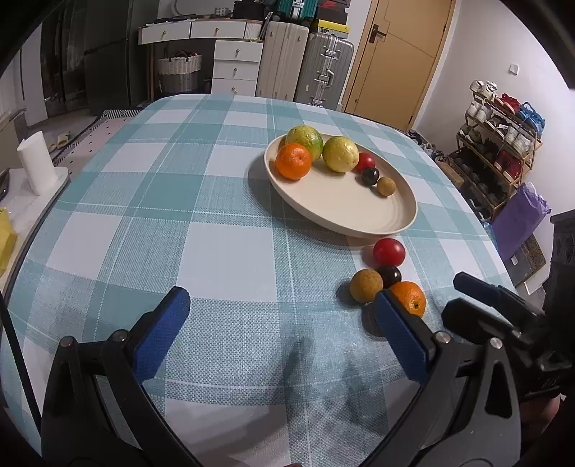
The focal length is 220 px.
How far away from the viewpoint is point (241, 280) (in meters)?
0.183

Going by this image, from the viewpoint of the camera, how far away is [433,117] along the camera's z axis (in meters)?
1.865

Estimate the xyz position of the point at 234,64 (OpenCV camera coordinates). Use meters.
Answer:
(-0.384, -1.310, 1.426)

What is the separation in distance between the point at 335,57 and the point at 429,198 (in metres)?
1.630

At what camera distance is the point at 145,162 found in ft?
0.873

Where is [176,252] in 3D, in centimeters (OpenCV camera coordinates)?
(-9.7, 2.5, 18.7)

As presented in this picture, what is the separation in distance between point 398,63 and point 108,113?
9.904 ft

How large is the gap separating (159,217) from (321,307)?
7.24 inches

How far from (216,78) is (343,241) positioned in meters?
1.894

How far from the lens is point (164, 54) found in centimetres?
140.5

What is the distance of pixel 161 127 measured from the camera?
0.343 metres

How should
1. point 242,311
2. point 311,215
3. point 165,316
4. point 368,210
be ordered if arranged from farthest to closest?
point 368,210 → point 311,215 → point 242,311 → point 165,316

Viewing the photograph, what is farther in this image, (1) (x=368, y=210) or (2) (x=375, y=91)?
(2) (x=375, y=91)

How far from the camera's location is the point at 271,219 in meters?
0.237

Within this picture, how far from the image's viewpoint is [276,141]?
0.978 ft

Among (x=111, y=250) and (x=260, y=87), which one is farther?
(x=260, y=87)

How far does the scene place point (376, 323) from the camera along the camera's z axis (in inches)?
6.87
